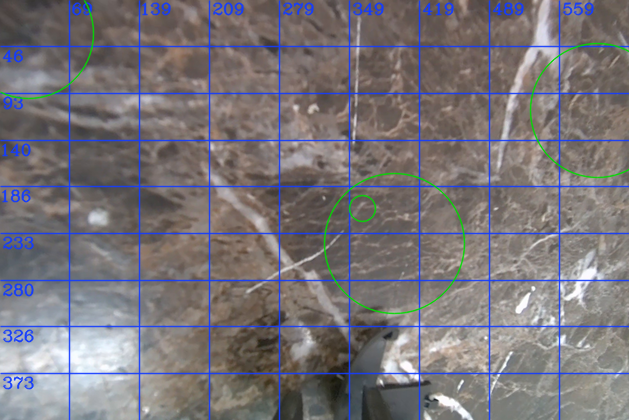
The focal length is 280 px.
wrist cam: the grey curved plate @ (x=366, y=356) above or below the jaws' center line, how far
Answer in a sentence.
Viewed through the wrist-mounted camera, the grey curved plate @ (x=366, y=356) is displaced vertically from the gripper's boresight by 0.6 centimetres up.
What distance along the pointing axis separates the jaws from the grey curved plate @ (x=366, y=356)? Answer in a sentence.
Projected onto the approach axis, the distance from the fingertips to the grey curved plate @ (x=366, y=356) comes to 1.4 centimetres.
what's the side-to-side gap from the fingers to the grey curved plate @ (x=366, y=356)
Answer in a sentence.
The left-right offset of the grey curved plate @ (x=366, y=356) with respect to the end effector is 1.2 centimetres to the right.
